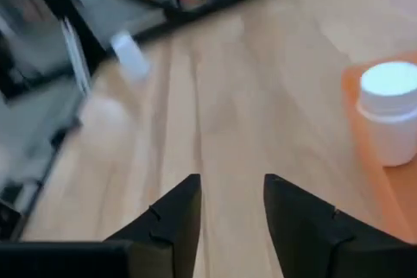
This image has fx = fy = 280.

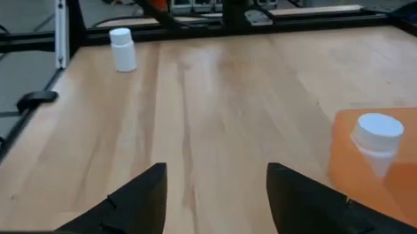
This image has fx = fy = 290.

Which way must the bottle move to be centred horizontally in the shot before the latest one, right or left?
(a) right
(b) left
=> (b) left
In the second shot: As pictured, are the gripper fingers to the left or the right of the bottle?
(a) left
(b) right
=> (b) right
